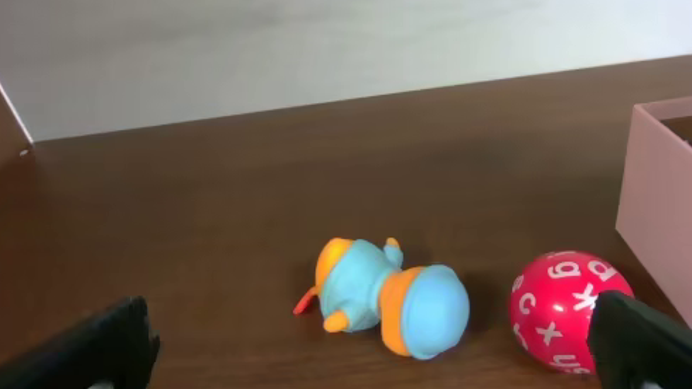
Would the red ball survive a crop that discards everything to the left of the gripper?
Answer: yes
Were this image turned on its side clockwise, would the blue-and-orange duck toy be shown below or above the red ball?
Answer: above
